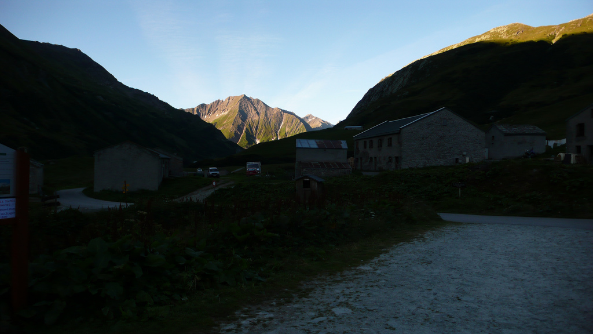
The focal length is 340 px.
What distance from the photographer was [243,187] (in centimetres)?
3688

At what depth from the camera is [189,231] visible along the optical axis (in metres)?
9.63

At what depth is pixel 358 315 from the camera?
5.12m

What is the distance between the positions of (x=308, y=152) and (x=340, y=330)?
1735 inches

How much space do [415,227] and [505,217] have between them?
753 cm

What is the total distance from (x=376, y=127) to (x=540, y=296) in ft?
188

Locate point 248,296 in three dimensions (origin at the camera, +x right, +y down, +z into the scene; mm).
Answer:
(-828, 2217, 5898)

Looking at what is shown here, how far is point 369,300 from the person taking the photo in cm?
580

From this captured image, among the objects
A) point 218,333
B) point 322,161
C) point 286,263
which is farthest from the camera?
point 322,161

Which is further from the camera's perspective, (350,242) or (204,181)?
(204,181)

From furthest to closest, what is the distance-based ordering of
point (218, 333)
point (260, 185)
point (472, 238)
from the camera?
point (260, 185), point (472, 238), point (218, 333)

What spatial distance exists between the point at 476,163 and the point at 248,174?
1319 inches

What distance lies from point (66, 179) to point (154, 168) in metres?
33.9

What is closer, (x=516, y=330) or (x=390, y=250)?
(x=516, y=330)

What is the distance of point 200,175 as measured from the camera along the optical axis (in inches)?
2822

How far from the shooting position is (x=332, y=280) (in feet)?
23.2

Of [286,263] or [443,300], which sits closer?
[443,300]

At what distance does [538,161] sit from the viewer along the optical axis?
3141cm

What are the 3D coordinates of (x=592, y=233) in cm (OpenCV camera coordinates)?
(1052, 237, 1223)

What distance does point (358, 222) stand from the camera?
12578 millimetres

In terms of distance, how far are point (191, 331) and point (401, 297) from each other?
138 inches

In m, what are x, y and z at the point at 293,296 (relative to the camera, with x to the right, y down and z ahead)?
(-0.05, 2.27, 6.03)

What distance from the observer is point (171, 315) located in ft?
16.1
